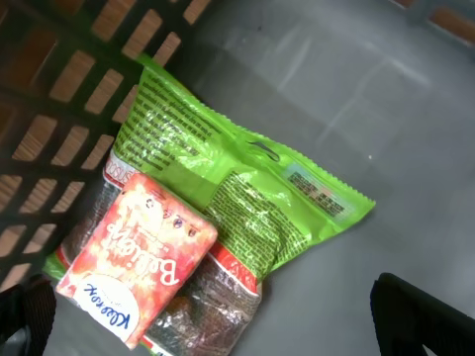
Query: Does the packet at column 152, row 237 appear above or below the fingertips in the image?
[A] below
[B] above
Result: [B] above
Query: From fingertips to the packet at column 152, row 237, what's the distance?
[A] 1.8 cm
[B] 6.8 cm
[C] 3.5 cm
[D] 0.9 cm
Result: [B] 6.8 cm
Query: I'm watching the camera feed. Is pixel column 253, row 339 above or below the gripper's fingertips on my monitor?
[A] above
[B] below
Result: [B] below
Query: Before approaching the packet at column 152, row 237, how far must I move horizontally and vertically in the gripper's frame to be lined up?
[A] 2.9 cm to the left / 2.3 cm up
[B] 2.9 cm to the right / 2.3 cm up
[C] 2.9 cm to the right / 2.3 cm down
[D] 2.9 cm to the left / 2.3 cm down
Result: [D] 2.9 cm to the left / 2.3 cm down
